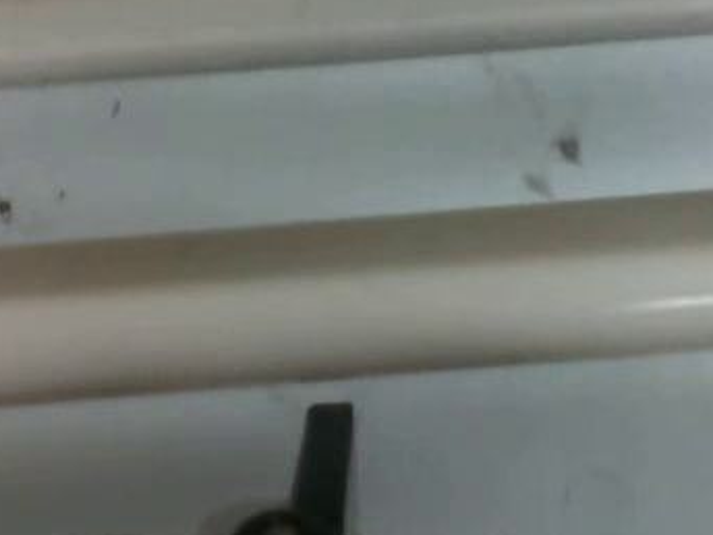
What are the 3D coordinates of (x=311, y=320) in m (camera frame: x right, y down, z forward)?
(-0.005, 0.006, 0.155)

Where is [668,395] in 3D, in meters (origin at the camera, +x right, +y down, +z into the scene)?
(0.069, 0.028, 0.274)

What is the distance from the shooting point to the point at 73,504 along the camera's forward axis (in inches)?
10.82

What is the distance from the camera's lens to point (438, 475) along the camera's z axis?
0.893 feet

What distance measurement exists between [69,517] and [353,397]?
65 millimetres

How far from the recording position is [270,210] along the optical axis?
0.29m

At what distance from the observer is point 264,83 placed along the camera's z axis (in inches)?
11.84

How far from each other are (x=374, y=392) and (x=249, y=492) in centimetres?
3.4

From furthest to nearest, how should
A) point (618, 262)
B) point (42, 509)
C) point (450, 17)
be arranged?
point (42, 509) > point (618, 262) > point (450, 17)

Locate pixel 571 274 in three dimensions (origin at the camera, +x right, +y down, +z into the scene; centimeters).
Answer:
(2.6, 0.1, 15.1)

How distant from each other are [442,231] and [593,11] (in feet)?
0.12

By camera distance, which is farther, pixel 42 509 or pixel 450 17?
pixel 42 509

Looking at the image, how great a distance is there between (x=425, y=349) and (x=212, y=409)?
0.13 m

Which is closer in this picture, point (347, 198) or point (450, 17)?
point (450, 17)

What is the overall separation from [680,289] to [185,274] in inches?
2.40

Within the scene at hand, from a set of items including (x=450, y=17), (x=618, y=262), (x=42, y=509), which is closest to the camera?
(x=450, y=17)

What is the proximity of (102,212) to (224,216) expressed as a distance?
28 millimetres

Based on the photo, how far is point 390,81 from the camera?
0.30 metres

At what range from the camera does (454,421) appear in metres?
0.28

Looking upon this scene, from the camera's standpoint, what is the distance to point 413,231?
0.520 feet

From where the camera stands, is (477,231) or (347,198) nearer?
(477,231)

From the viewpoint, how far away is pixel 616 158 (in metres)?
0.29

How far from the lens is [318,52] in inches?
5.28
